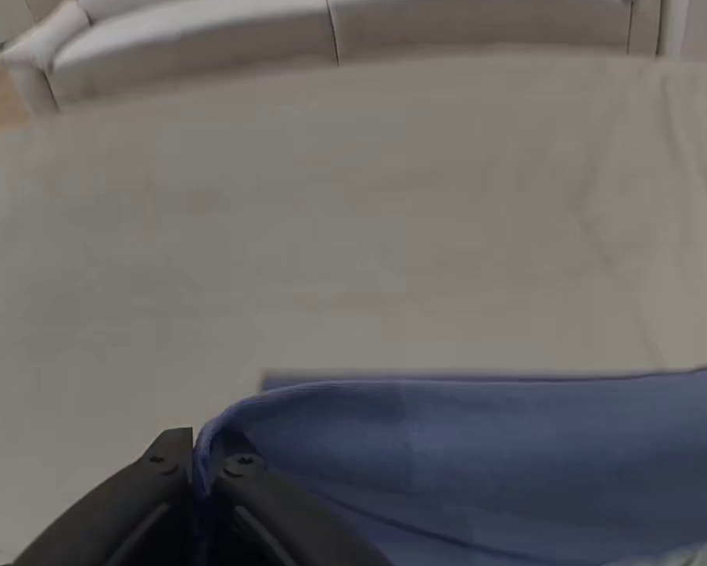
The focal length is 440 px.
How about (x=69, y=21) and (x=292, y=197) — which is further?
(x=69, y=21)

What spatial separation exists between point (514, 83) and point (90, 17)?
6.567ft

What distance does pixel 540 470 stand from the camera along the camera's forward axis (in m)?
0.16

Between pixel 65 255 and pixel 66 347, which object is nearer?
pixel 66 347

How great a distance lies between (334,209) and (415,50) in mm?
1282

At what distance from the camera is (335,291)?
324 mm

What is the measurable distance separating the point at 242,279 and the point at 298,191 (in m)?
0.11

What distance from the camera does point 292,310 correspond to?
0.31m

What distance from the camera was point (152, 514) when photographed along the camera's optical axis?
74 millimetres

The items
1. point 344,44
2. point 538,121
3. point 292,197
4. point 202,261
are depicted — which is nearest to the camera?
point 202,261

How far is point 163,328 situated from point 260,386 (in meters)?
0.09

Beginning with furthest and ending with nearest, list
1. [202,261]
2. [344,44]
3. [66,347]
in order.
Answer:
[344,44], [202,261], [66,347]

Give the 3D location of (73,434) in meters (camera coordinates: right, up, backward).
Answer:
(-0.178, -0.107, -0.244)

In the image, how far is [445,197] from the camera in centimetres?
38.9

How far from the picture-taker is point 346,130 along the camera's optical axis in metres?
0.47

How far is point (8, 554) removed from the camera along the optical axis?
183 millimetres

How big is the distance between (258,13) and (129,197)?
124.0cm

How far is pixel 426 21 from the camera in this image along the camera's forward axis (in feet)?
4.41

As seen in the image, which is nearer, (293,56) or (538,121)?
(538,121)

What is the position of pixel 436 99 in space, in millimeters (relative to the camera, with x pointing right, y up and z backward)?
(111, 214, -511)

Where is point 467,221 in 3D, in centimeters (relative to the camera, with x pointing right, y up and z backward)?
(9.6, 4.8, -36.8)

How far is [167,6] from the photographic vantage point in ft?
5.05

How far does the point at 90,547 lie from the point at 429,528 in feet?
0.41
